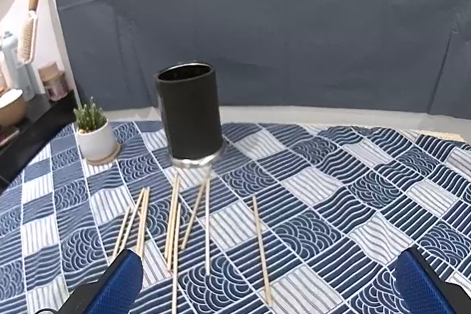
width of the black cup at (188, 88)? Approximately 9.9 cm.
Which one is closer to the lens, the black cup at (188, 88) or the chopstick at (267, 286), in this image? The chopstick.
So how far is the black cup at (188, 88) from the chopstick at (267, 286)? Approximately 31.9 cm.
